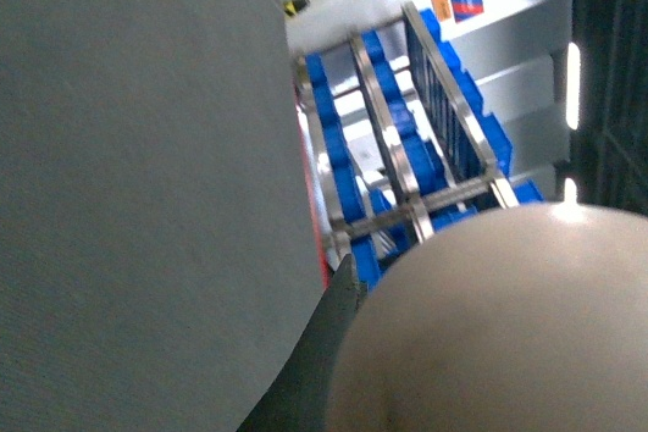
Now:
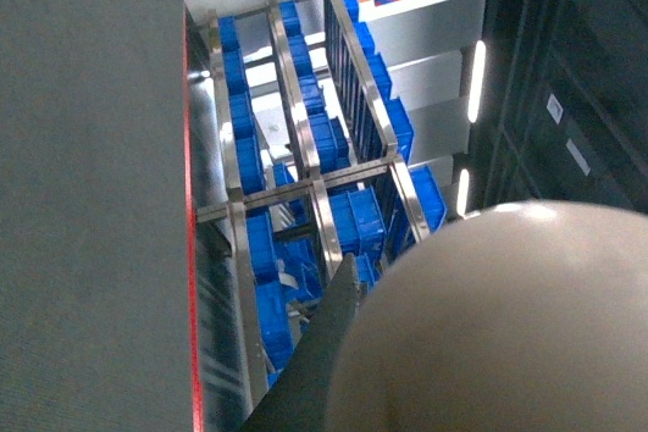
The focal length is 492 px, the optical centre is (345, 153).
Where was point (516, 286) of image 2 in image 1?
on the gripper
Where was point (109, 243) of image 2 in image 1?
[268, 291]
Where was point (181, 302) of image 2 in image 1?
hidden
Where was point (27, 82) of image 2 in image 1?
[197, 156]
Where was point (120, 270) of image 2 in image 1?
[279, 315]
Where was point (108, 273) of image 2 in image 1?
[271, 319]
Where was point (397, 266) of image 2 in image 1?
on the gripper
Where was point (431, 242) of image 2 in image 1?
on the gripper
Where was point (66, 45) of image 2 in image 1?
[216, 117]
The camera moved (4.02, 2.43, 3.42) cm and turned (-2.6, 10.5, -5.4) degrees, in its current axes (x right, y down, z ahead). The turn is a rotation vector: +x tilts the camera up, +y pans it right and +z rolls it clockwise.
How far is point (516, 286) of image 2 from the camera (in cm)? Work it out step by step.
Same point in image 1: it moves with the camera, so can't triangulate
Estimated depth ≈ 7.6 cm
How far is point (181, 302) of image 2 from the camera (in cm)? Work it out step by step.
Same point in image 1: hidden, so can't triangulate
Estimated depth ≈ 61.9 cm
